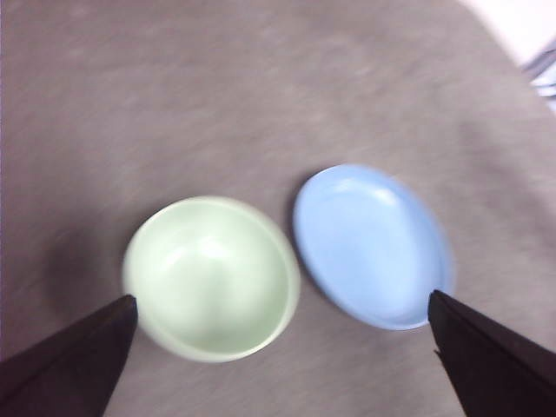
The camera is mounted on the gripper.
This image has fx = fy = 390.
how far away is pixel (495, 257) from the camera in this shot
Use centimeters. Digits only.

55.5

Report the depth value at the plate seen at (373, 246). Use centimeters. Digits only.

46.5

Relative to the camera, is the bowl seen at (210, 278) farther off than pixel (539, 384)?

Yes

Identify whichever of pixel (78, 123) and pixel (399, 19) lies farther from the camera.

pixel (399, 19)

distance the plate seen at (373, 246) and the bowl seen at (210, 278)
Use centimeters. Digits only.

20.1

